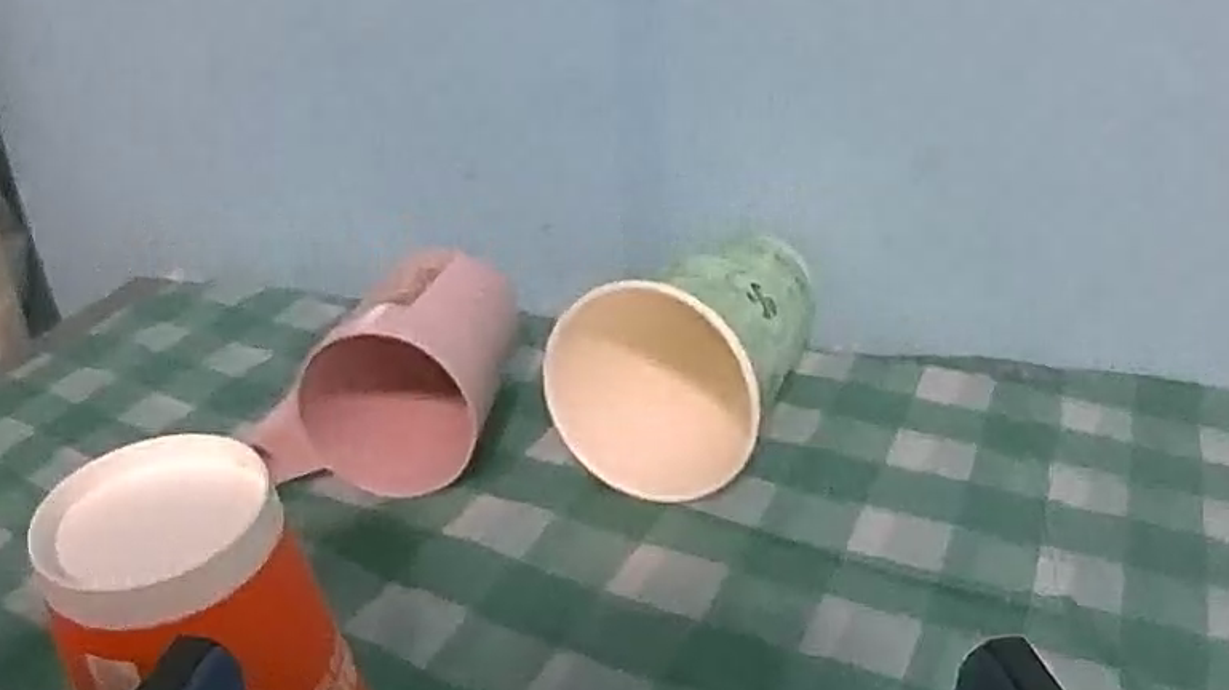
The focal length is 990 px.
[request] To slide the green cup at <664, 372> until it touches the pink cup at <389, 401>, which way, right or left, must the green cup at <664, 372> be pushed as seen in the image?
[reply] left
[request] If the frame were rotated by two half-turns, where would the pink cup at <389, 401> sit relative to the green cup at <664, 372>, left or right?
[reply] left
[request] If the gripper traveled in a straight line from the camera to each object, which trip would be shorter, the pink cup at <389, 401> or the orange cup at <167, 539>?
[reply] the orange cup
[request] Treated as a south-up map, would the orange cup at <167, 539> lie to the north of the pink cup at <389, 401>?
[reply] yes
